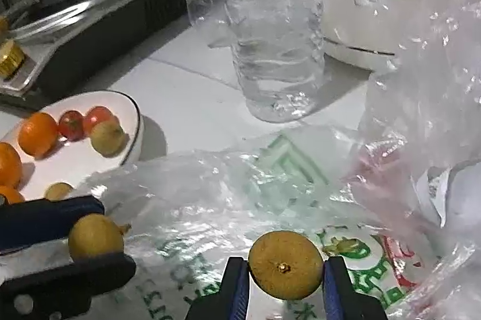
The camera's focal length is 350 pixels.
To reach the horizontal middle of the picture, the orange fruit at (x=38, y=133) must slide right.
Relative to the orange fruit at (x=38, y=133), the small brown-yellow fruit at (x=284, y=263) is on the right in the image.
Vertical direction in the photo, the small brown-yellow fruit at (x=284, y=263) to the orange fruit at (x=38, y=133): up.
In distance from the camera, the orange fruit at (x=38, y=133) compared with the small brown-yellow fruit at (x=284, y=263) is farther.
